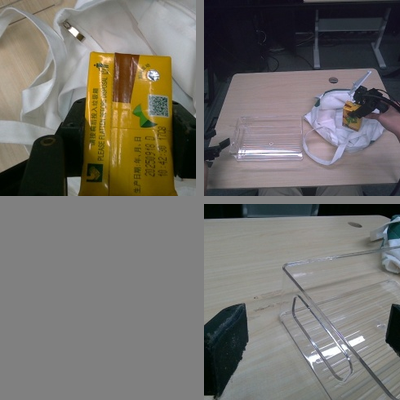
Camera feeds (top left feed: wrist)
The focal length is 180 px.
> Determine whether the surface at (89,46) is located at a distance greater than 130 millimetres from the camera. Return a boolean.
true
> Depth difference? the surface at (14,141) vs. the yellow carton @ (128,123). Write numbers in words.
one hundred seven millimetres
> Is the surface at (159,14) less than 500 millimetres away from where the picture was taken? Return a boolean.
true
> Distance from the surface at (16,135) to the yellow carton @ (128,123)? Write numbers in words.
one hundred forty-nine millimetres
> Could you estimate how far the surface at (123,121) is from the camera? Write numbers in words.
seventy-nine millimetres
> Between the surface at (170,112) and the surface at (16,135), which is at greater depth?
the surface at (16,135)
> need distance the surface at (123,121) to the surface at (95,113)
Write numbers in words.
thirteen millimetres
